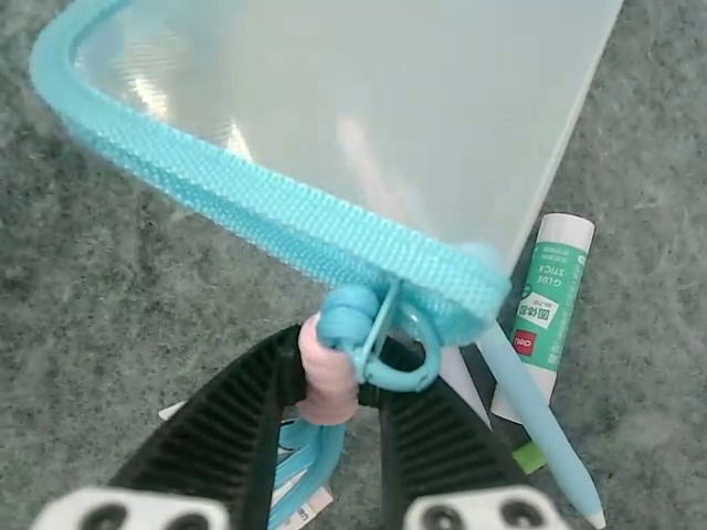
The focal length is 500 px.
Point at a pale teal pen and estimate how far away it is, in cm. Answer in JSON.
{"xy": [521, 391], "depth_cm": 17.5}
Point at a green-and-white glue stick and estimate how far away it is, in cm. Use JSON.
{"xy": [563, 243], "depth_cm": 19.3}
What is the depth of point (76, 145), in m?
0.18
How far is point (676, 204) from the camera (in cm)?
21.9
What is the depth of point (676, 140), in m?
0.22
